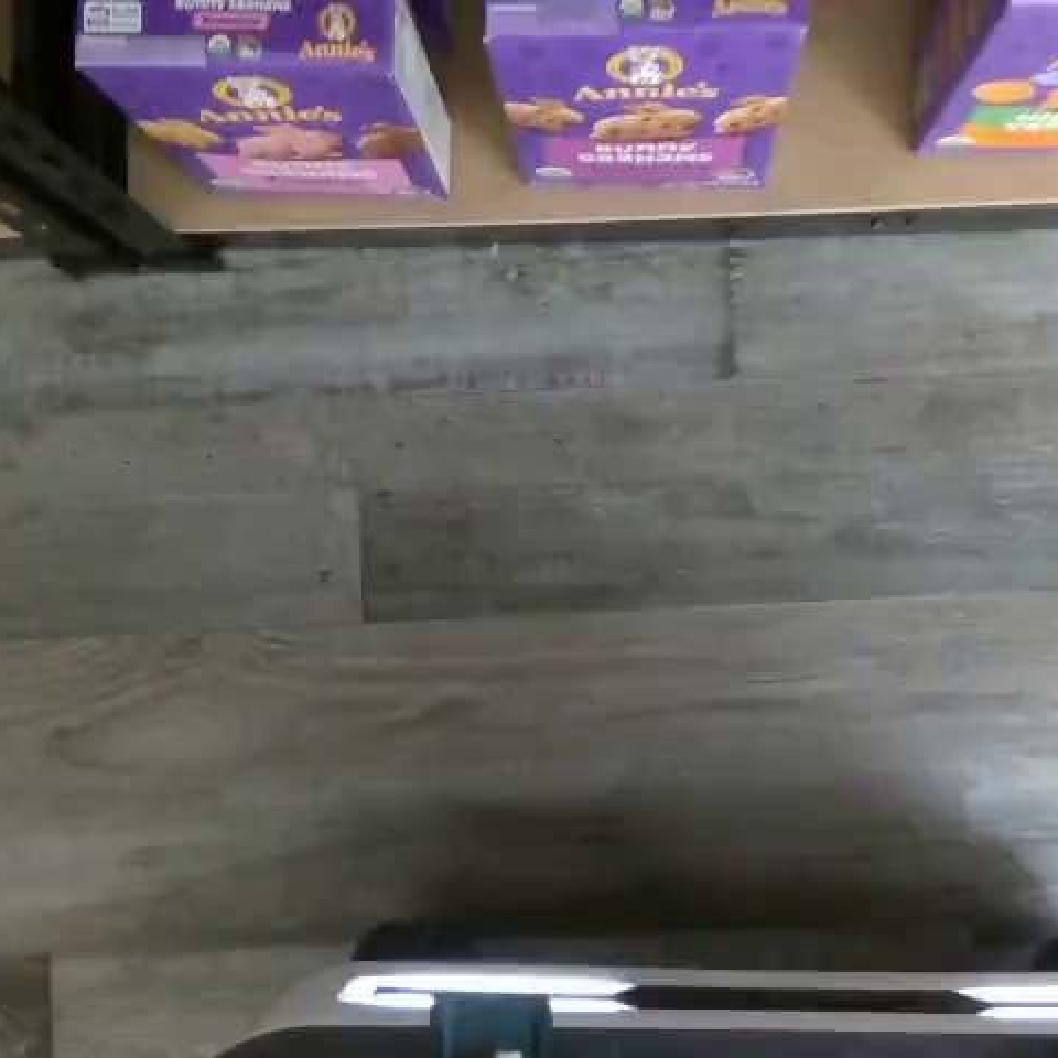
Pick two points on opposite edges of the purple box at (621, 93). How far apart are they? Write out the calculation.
Real size ~ 13.6 cm
Endpoints: (501, 93), (787, 93)
Size in pixels = 787 - 501 = 286 px
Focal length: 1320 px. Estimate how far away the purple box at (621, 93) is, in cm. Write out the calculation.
Depth = focal length * real size / size in pixels = 1320 * 13.6 / 286 = 62.8 cm
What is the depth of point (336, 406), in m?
0.840
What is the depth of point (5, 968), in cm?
82.4
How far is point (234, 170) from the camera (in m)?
0.717
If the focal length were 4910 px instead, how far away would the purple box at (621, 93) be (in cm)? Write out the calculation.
Depth = focal length * real size / size in pixels = 4910 * 13.6 / 286 = 233.5 cm
